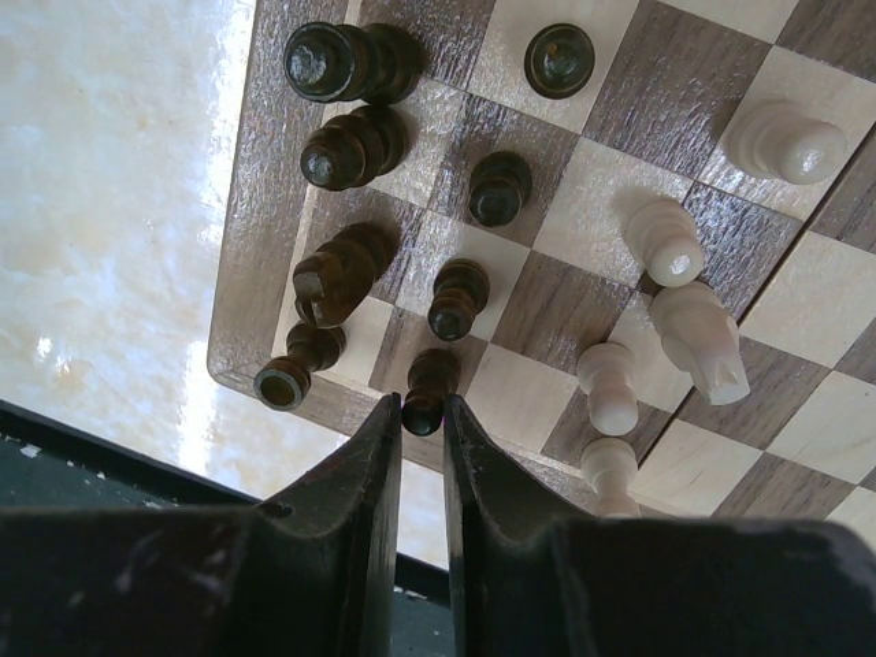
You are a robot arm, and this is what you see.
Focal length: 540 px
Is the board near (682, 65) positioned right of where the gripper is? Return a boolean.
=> true
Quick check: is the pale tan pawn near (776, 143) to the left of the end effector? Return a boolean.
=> false
